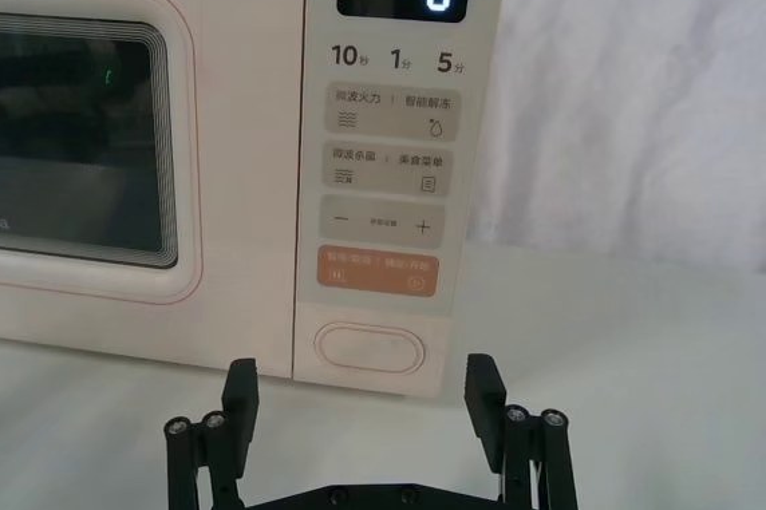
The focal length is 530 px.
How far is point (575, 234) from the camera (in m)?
0.545
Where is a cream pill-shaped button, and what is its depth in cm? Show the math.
Location: (359, 347)
Opposite edges: (314, 342), (424, 354)
Apparent size = √((424 - 314)² + (354 - 342)²) = 111 px
Physical size ≈ 5.7 cm
Depth = focal length × physical size / apparent size = 530 × 5.7 / 111 = 27.2 cm
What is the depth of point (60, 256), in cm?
28.6
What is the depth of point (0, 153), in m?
0.267
